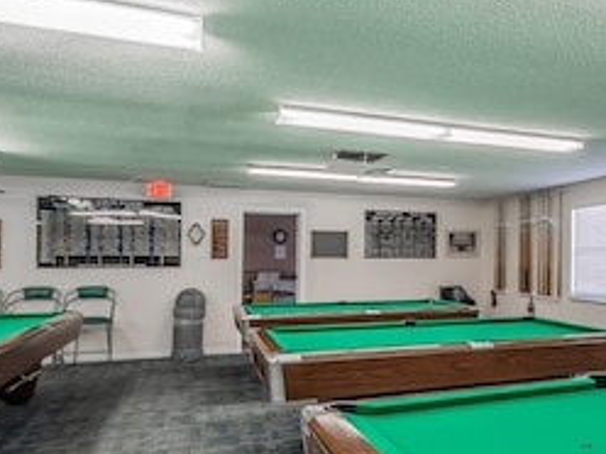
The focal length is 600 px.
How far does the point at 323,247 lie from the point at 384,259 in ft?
2.94

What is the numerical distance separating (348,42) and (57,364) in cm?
627

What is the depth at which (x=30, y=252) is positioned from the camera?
8288 mm

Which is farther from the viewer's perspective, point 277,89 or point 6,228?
point 6,228

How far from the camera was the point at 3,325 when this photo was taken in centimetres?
550

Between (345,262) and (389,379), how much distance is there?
5420 mm

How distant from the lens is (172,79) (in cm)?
385

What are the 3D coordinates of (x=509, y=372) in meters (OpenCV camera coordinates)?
(1.30, 0.91, 3.52)

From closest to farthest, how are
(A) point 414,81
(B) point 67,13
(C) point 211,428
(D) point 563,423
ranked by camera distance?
(D) point 563,423, (B) point 67,13, (A) point 414,81, (C) point 211,428

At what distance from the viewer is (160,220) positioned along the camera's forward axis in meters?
8.52

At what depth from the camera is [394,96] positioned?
3843 mm

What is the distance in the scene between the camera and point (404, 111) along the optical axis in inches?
164

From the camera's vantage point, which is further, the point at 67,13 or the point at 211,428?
the point at 211,428

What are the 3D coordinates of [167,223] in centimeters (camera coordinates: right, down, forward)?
(-159, 4, 852)

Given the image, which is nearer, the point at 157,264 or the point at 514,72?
the point at 514,72

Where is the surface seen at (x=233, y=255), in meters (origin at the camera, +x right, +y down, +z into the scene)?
(-0.80, 0.44, 8.51)

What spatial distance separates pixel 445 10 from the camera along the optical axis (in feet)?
8.41

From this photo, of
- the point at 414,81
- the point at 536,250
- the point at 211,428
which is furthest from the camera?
the point at 536,250

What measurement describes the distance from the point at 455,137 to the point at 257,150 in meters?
1.94

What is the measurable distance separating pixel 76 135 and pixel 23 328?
159cm

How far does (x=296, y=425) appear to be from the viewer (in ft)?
15.2

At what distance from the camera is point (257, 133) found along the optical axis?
16.8 ft

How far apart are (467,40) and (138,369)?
5.89m
